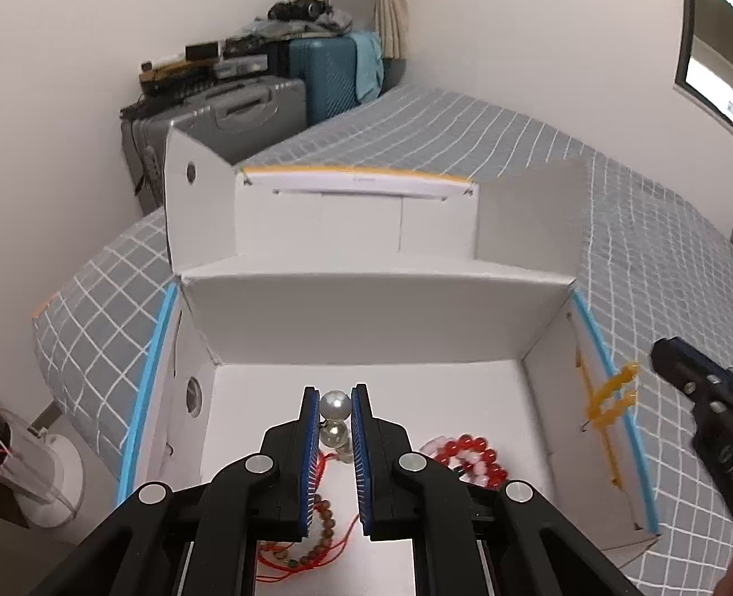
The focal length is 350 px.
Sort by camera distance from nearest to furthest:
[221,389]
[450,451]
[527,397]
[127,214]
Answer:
[450,451] → [221,389] → [527,397] → [127,214]

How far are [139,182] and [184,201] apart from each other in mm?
598

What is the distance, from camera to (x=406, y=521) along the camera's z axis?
0.198ft

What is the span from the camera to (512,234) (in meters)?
0.39

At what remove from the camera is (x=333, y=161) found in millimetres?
684

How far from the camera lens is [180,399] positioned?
0.22m

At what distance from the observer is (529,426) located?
303mm

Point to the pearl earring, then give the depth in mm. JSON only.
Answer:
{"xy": [334, 406], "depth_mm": 118}

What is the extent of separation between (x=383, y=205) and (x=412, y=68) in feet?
3.26

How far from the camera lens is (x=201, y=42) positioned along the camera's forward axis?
676 mm

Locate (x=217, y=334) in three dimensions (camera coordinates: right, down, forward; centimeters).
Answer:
(-12.8, 3.1, 27.7)

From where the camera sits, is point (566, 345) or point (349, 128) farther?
point (349, 128)

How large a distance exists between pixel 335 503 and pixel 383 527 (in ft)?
0.71

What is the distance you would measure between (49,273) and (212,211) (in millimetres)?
682

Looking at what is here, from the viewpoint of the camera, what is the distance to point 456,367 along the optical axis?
34.3cm

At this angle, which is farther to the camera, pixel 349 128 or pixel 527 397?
pixel 349 128

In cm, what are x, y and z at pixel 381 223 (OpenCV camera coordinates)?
(2.1, -10.2, 46.8)

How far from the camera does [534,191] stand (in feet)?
1.11
